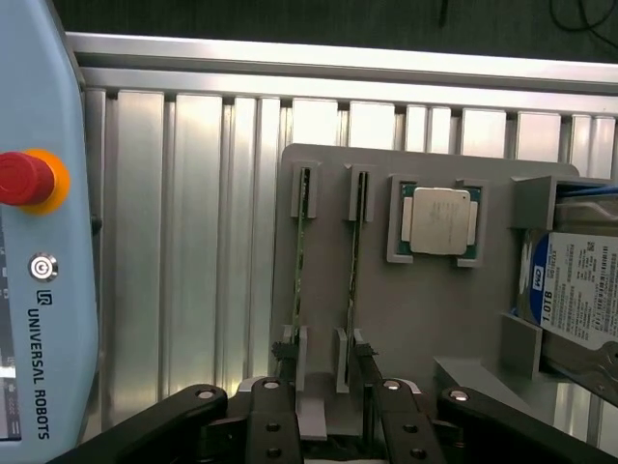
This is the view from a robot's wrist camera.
Taking depth into account, what's the distance between the point at (236, 260) and the point at (239, 256) in millimeters? Roughly is fine. 4
What depth would a depth sensor at the camera report for the point at (460, 121) in millimeters? Roughly is fine. 270
From the camera, how far is the point at (548, 167) in millimeters? Roughly is fine. 263
How far into the scene is the point at (84, 410), counting from the camera in millimeters? Roughly is fine. 229
Judging from the image, how far is the point at (84, 410) from the point at (502, 323) in millimeters? Roughly is fine. 279
Find the depth of the point at (239, 256). Measure in millimeters. Roughly is fine. 265
